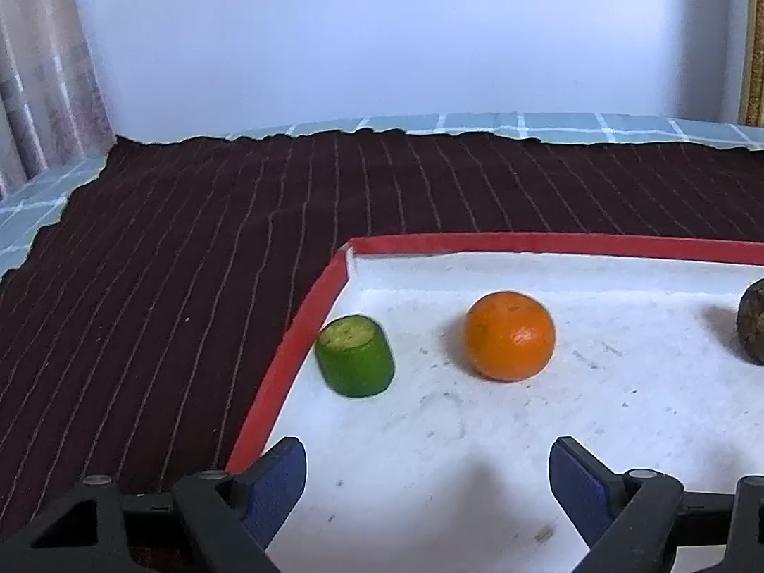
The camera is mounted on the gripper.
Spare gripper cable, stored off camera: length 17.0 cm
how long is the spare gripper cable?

The spare gripper cable is 17.0 cm long.

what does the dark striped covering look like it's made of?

woven fabric

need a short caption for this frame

Gripper over a shallow tray of produce

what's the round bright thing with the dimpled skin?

an orange or similar citrus fruit

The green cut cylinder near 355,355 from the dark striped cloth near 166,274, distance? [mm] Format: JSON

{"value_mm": 202}

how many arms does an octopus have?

An octopus has eight arms.

